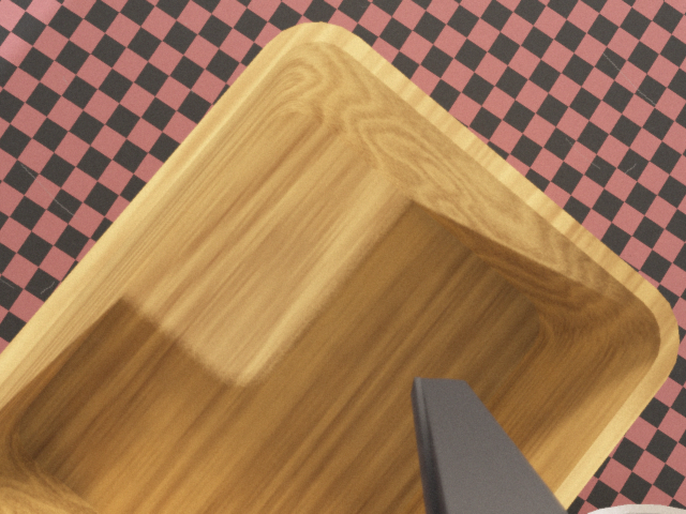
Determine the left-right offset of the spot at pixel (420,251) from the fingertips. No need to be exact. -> 0.07 m right
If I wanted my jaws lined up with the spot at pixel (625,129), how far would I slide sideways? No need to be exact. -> 0.15 m right
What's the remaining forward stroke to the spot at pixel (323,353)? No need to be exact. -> 0.11 m
